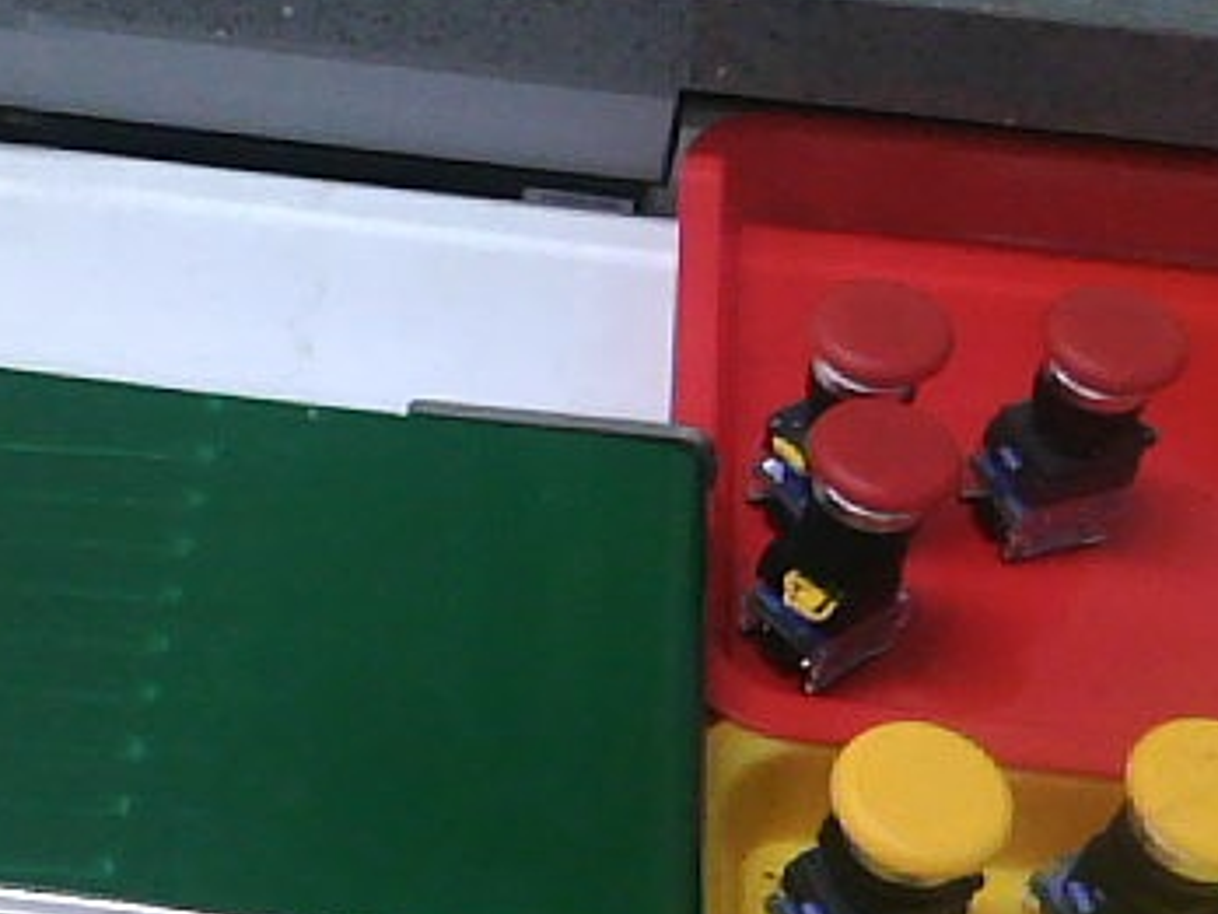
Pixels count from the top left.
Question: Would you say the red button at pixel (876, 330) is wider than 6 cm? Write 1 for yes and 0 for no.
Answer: 0

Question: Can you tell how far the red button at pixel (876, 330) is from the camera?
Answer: about 45.2 cm

